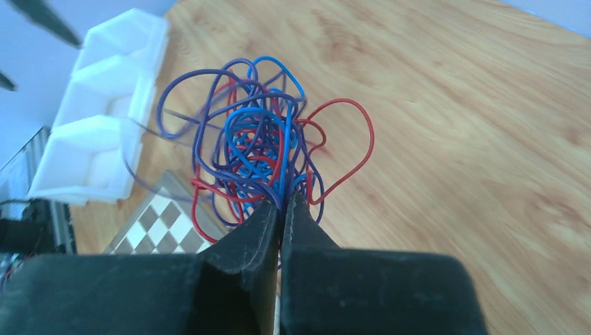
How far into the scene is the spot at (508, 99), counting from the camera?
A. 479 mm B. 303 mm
B
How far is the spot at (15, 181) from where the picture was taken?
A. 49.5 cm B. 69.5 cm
B
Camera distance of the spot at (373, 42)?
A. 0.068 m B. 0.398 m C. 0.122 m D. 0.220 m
B
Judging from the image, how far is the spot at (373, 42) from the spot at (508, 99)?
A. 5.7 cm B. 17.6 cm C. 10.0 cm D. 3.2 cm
B
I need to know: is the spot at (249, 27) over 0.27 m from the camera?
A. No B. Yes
B
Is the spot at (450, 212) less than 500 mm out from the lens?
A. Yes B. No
A
